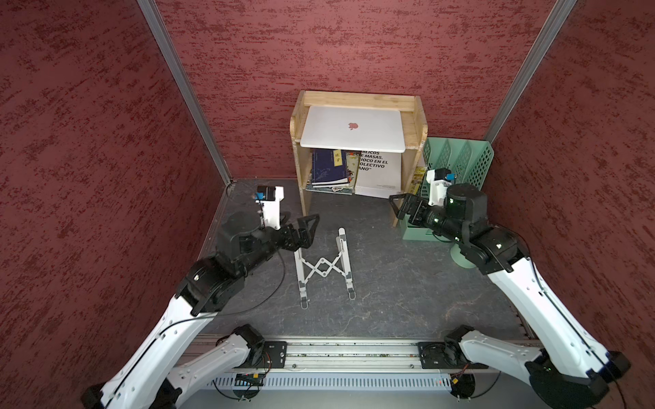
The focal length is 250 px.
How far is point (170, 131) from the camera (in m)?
0.838
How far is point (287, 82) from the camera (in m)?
0.893
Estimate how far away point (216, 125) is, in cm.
103.7
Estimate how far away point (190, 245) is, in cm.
96.8
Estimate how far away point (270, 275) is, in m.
0.921
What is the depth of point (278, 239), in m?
0.514
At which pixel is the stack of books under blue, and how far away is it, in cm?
(333, 171), 92.3 cm
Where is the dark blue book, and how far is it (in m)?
(329, 165), 0.950 m
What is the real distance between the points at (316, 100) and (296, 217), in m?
0.494
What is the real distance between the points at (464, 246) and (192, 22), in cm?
97.8
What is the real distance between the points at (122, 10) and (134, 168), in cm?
41.2
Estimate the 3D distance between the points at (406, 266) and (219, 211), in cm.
87.3
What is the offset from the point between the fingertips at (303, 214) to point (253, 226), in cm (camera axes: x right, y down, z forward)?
-6.0, 1.1, -19.5
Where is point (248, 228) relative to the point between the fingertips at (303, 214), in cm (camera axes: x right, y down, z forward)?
-6.7, 1.3, -19.9
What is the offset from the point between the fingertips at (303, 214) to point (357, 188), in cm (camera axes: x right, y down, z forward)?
15.7, -7.9, 27.0
